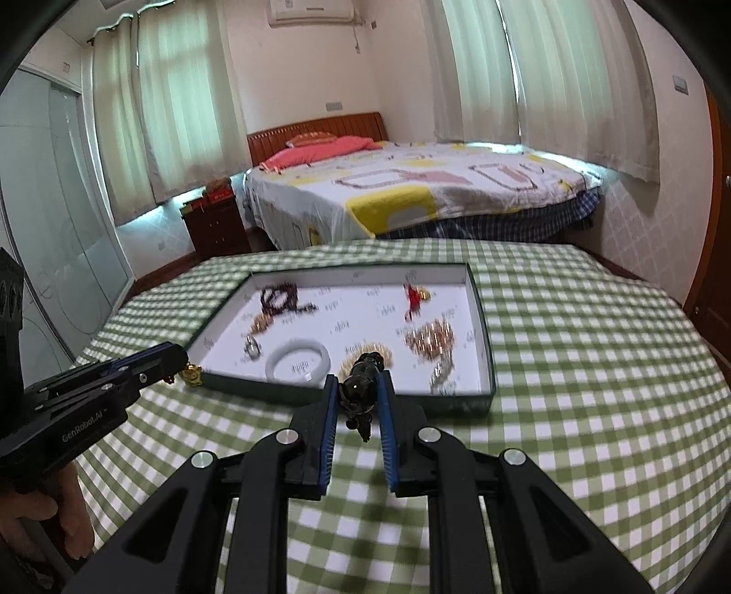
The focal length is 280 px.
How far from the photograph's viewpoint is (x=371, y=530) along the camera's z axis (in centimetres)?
14.9

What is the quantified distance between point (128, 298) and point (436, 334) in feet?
8.37

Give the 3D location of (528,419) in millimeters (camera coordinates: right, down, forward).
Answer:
(146, 89, 192)

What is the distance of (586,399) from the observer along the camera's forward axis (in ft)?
0.61

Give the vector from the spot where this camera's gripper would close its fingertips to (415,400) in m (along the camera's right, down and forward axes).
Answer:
(0.044, 0.029, 0.074)

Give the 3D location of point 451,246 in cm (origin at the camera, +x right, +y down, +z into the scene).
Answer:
(18.6, -13.2, 51.6)

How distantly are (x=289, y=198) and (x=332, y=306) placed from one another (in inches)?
27.68

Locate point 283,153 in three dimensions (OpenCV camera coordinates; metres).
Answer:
(-0.581, -1.295, 1.944)

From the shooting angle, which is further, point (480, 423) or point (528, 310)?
point (528, 310)

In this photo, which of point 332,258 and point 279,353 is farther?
point 332,258

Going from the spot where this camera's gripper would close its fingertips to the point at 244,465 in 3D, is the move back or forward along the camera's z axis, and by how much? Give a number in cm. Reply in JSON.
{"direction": "back", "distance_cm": 6.7}

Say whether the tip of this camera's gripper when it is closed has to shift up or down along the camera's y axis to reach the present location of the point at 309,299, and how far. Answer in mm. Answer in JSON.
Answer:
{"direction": "up", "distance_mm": 58}

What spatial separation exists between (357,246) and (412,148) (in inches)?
63.85

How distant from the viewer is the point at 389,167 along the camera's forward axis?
3.054 feet

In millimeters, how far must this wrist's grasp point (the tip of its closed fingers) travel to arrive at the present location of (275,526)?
88

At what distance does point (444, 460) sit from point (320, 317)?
30.2cm

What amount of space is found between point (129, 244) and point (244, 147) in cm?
138.4

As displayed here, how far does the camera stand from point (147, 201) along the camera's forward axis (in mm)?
1729

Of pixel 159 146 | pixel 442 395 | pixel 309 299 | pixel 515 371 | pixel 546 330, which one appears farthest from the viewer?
pixel 159 146

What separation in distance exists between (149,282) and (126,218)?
0.68 m

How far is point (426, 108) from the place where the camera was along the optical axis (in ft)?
6.10

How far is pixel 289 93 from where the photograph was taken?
196.6 cm

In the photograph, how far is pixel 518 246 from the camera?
482 mm

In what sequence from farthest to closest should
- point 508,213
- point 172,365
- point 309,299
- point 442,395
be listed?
point 508,213 > point 309,299 > point 442,395 > point 172,365

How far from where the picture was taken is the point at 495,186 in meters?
0.73

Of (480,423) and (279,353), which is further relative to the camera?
(279,353)

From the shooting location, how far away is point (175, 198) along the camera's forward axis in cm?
194.4
